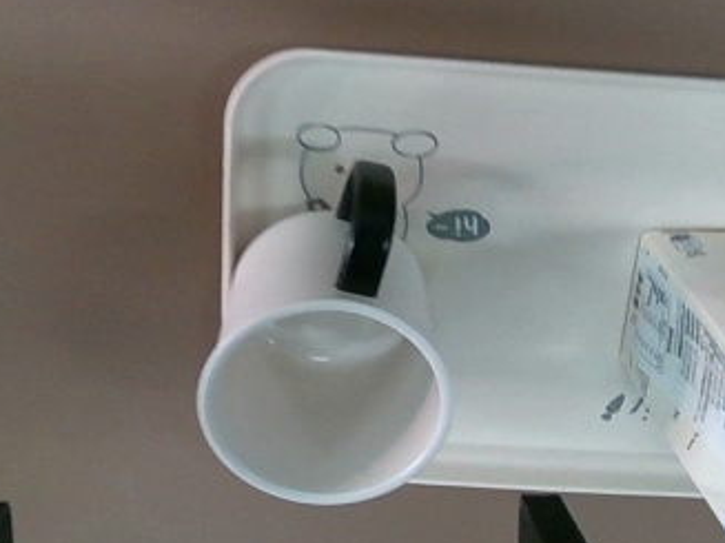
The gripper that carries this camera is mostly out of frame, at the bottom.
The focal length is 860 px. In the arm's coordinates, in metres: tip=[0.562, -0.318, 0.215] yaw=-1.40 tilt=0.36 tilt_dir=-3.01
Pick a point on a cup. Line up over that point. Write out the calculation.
Cup: pixel (322, 364)
Where the gripper would land: (306, 113)
Gap right in the image ≈ 0.004 m
Gap up in the image ≈ -0.125 m
Image right, in the arm's axes = (cos(yaw), sin(yaw)) = (cos(-1.40), sin(-1.40)) = (0.170, -0.985)
Image up, in the arm's axes = (-sin(yaw), cos(yaw)) = (0.985, 0.170)
Move = gap right * image right + gap up * image up = 0.004 * (0.170, -0.985) + (-0.125) * (0.985, 0.170) = (-0.122, -0.025) m
Goal = tip + move = (0.562, -0.318) + (-0.122, -0.025) = (0.440, -0.343) m
Length of the move = sqrt((-0.122)^2 + (-0.025)^2) = 0.125 m
Lined up before moving (within 0.02 m)? 0.125 >= 0.02, so no
